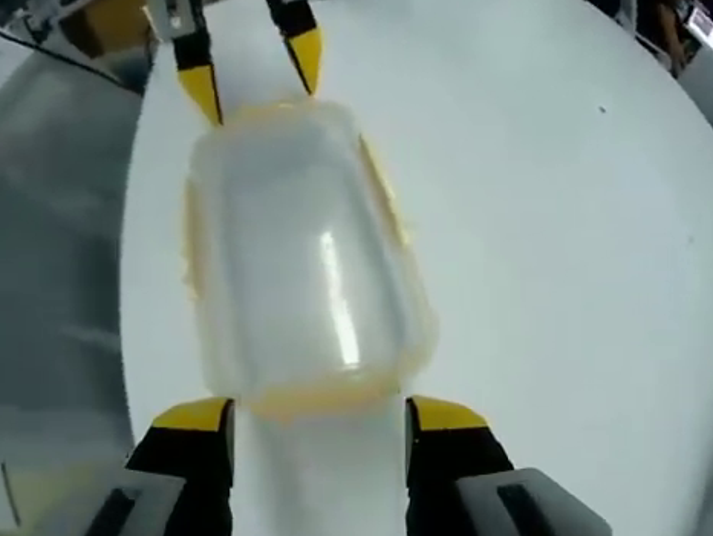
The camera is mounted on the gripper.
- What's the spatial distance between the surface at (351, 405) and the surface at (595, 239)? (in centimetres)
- 25.6 cm.
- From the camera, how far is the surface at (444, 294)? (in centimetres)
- 22.4 cm.
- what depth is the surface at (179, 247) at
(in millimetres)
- 236 mm.
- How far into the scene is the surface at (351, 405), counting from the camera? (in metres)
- 0.197 m.
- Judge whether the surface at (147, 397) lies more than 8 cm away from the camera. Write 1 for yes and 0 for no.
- 1
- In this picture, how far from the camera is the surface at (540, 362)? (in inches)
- 8.1 in.
